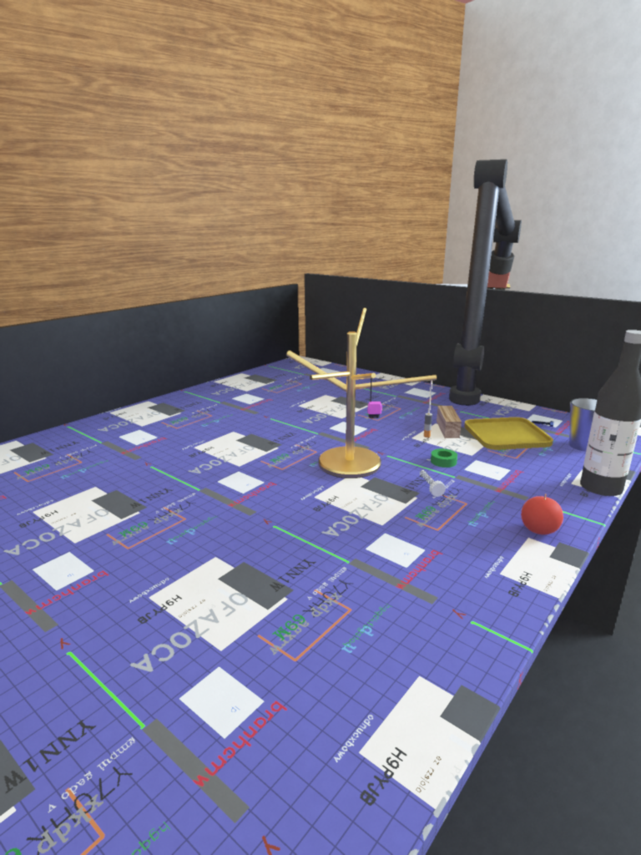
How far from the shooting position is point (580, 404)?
1194 mm

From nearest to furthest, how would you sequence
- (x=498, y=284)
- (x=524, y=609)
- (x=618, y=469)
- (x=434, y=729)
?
(x=434, y=729) → (x=524, y=609) → (x=618, y=469) → (x=498, y=284)

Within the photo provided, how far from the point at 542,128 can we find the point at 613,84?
0.449m

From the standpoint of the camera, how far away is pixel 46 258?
104.34 inches

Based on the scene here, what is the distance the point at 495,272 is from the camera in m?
1.617

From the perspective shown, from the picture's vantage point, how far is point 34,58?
2.383m

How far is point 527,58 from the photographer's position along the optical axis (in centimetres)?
334.1

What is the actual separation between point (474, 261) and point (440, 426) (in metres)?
0.436

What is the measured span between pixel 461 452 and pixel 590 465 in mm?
262

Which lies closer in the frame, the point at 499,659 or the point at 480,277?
the point at 499,659

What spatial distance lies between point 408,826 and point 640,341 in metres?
0.809

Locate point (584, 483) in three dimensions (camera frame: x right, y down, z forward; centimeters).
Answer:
(50.7, 10.8, 100.8)

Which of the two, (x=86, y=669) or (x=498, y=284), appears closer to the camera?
(x=86, y=669)

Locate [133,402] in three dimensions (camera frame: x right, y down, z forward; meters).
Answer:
(-0.521, -0.071, 1.467)

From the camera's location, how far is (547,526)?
2.746 ft

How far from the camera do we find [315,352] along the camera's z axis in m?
1.991

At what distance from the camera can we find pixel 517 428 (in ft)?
4.205
